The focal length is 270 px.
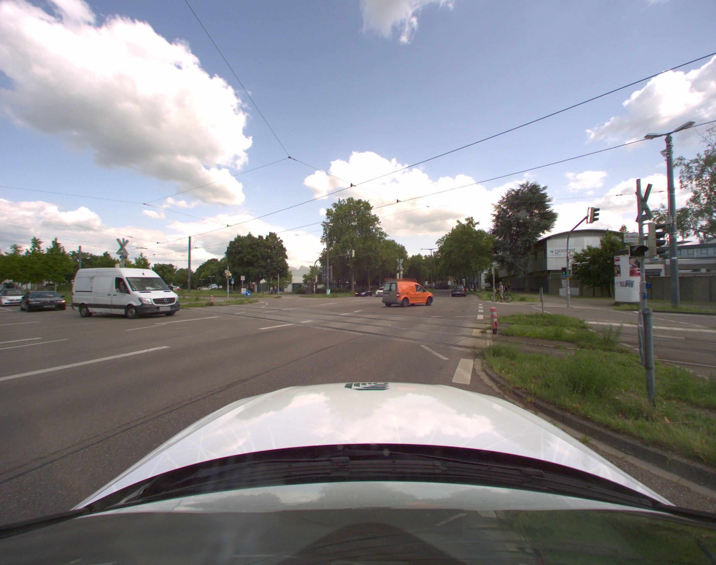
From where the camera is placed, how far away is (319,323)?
35.8ft

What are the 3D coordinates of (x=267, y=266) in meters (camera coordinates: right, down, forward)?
(-18.87, -2.87, 52.83)

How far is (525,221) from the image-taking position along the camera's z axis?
41.3m

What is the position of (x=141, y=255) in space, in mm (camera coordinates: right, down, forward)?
(-33150, -3786, 39982)

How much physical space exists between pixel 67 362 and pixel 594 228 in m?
53.1

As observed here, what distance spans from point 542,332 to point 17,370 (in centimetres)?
1182

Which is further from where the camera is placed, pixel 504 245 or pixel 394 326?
pixel 504 245

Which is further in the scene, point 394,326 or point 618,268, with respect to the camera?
point 618,268

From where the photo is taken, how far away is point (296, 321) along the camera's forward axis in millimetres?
11587

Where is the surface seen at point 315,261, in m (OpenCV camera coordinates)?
(-6.62, -2.68, 37.63)

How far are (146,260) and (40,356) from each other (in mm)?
43261

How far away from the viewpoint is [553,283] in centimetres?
4114

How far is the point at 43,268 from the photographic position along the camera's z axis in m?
28.7

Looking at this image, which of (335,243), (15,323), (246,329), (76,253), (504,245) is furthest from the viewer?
(76,253)

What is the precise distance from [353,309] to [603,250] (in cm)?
2947

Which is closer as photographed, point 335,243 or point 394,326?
point 394,326

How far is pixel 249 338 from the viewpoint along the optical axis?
7.54m

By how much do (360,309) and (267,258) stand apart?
136ft

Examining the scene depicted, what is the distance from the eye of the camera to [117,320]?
1229 cm

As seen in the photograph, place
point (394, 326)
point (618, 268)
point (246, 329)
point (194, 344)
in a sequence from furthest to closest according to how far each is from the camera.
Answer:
point (618, 268) → point (394, 326) → point (246, 329) → point (194, 344)

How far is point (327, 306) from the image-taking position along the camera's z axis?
63.5 ft

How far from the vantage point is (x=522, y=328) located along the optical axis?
9.02 m

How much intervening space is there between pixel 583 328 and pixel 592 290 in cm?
3264
